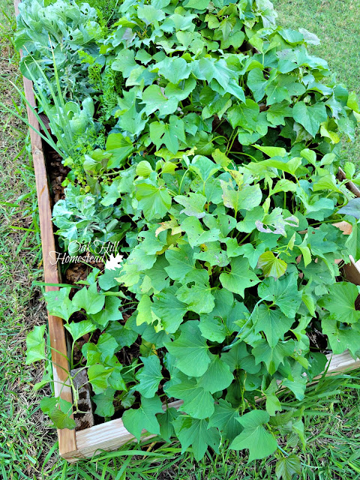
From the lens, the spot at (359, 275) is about 1.39 m away.
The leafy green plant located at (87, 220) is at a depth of 1.43 m.
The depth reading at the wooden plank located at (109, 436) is 1.22 m.
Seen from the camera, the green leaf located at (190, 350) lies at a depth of 1.08 m.
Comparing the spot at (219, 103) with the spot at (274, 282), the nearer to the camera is the spot at (274, 282).
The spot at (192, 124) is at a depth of 1.30 m.
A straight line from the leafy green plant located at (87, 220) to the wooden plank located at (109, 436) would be 0.54 m long.
